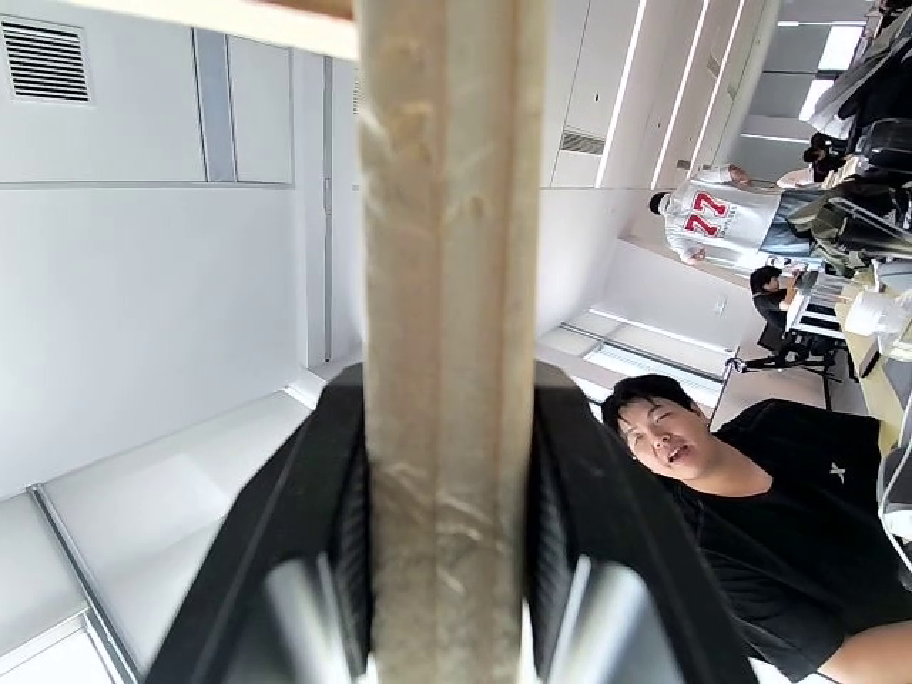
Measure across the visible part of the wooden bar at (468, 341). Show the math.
Physical span ≈ 2.4 cm
Edges: (366, 341), (532, 341)
Apparent span = 532 - 366 = 166 px
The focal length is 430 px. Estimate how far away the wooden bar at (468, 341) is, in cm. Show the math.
Distance from the camera = focal length · physical span / apparent span = 430 · 2.4 / 166 = 6.2 cm
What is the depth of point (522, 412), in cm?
6.3
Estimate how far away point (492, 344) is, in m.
0.061
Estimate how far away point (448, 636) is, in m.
0.069
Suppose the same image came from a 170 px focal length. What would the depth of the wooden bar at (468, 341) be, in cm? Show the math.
Distance from the camera = focal length · physical span / apparent span = 170 · 2.4 / 166 = 2.5 cm
